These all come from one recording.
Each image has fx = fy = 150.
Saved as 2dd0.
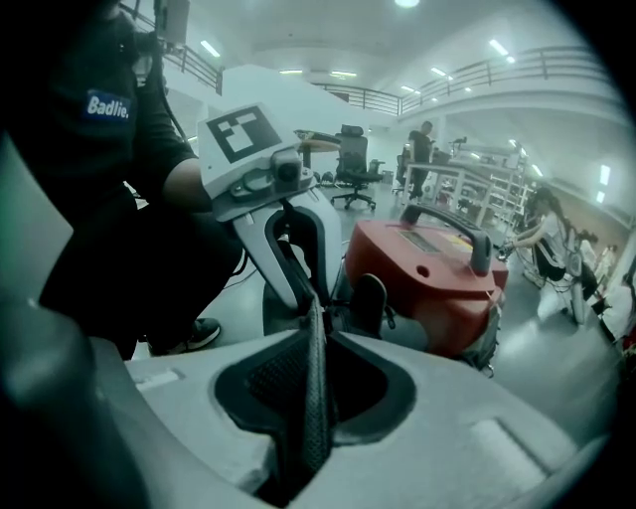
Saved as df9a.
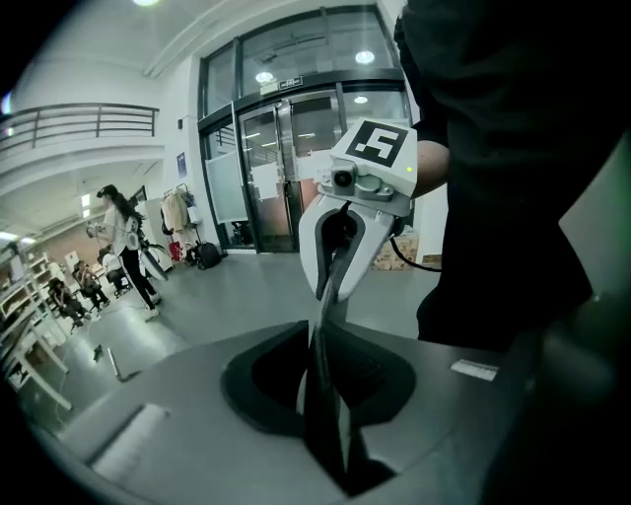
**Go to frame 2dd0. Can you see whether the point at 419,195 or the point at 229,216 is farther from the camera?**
the point at 419,195

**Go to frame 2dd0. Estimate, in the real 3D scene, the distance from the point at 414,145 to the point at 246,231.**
~2.63 m

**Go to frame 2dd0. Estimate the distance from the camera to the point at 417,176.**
~1.96 m

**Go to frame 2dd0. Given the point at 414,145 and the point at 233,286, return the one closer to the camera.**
the point at 233,286

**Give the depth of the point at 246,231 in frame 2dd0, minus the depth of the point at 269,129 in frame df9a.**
-1.48 m

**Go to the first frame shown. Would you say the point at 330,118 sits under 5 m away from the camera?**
yes

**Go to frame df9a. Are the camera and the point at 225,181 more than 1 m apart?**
yes

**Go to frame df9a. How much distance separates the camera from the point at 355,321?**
~1.05 m

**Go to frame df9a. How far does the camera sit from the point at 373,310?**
~1.12 m

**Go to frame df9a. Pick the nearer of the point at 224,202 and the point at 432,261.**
the point at 432,261

